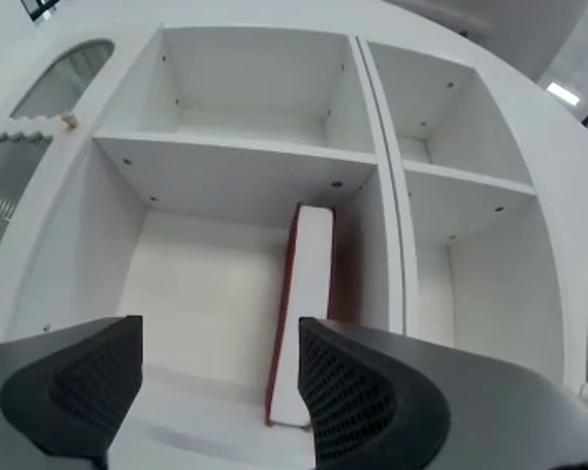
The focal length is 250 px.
Can you tell how far point column 238, row 406 is from the camera? [cm] Tell me briefly. -> Depth: 39.8 centimeters.
Can you tell how far point column 58, row 97 is from the camera? [cm] Tell me briefly. -> Depth: 26.4 centimeters.
Can you tell how far point column 193, row 372 is from the camera? [cm] Tell me briefly. -> Depth: 40.1 centimeters.
Can you tell how far point column 326, row 215 is from the camera? [cm] Tell me briefly. -> Depth: 34.4 centimeters.
Can you tell how far point column 318, row 379 is from the camera? [cm] Tell me briefly. -> Depth: 9.0 centimeters.
Can you tell how far point column 241, row 371 is from the camera? [cm] Tell me briefly. -> Depth: 41.7 centimeters.
How far back from the lens is point column 328, row 166? [cm] Tell me briefly. -> Estimated at 31.7 centimeters.
what's the real distance point column 318, row 379 to point column 326, row 215
[cm] Tell me briefly. -> About 26.8 centimeters, straight-line.
